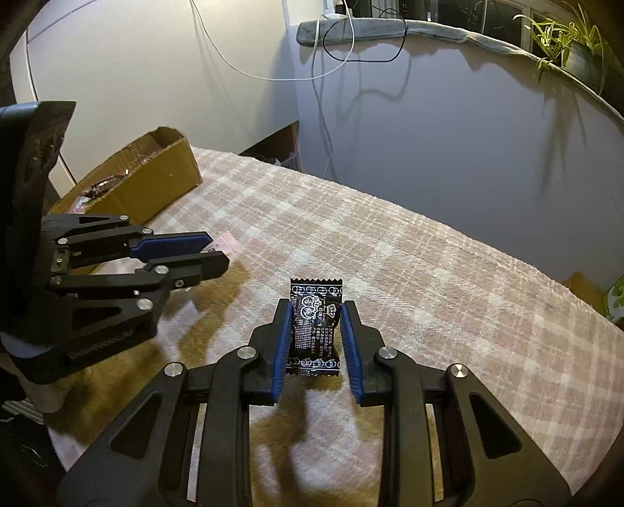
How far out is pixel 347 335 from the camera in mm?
95

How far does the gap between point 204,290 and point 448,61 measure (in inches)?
22.53

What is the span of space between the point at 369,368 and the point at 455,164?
1.878 feet

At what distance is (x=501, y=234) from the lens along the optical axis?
1.623 feet

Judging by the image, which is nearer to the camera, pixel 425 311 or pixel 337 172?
pixel 425 311

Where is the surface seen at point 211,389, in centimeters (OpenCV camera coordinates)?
(-3.0, 4.3, 5.8)

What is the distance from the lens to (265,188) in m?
0.24

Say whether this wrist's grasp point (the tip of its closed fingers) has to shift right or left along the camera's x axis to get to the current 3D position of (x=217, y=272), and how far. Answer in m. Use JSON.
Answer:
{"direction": "left", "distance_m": 0.062}

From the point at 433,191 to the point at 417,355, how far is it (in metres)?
0.56

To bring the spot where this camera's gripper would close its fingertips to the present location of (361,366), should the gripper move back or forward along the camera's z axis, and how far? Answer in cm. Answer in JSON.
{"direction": "back", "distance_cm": 5.5}

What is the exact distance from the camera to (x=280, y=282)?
166 millimetres

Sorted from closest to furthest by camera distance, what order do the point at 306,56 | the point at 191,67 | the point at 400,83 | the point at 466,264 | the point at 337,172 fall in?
the point at 466,264 → the point at 191,67 → the point at 400,83 → the point at 306,56 → the point at 337,172

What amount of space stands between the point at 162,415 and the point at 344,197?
21.0 cm

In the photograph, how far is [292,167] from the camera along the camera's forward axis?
0.81m

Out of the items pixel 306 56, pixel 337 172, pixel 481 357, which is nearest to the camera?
pixel 481 357

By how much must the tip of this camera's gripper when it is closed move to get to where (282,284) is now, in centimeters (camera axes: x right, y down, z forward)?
(-2.3, -1.0, 3.6)

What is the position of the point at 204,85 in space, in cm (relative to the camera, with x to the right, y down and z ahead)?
(-23.8, -35.3, 40.3)

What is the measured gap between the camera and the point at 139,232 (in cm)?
12.6

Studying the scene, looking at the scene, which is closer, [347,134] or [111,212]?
[111,212]

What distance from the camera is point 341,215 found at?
0.20 metres

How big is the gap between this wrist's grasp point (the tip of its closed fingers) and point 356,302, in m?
0.03

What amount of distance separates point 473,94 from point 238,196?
0.50 metres

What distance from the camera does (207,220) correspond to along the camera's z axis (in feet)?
0.71

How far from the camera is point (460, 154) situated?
1.496ft

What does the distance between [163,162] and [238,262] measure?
149mm

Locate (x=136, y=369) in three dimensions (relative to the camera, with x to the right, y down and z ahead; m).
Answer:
(-0.131, 0.092, 0.125)
